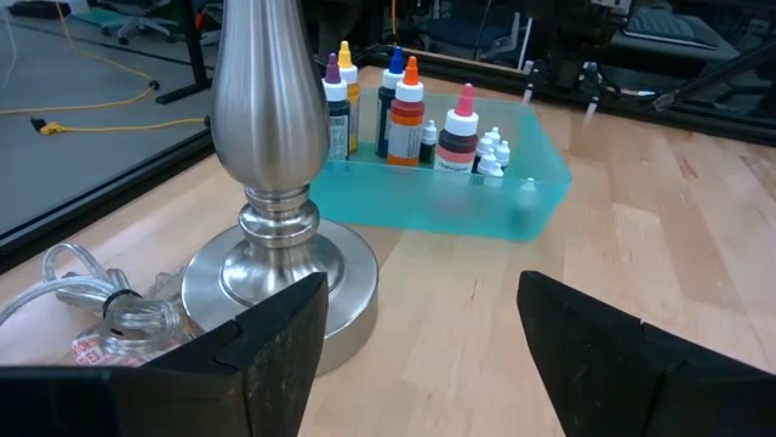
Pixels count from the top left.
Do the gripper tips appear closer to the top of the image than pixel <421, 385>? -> yes
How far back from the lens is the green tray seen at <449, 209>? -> around 34.3 centimetres
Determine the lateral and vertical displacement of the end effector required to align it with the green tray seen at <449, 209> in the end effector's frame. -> 3.9 centimetres to the right and 5.1 centimetres down
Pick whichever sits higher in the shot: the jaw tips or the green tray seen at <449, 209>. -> the green tray seen at <449, 209>
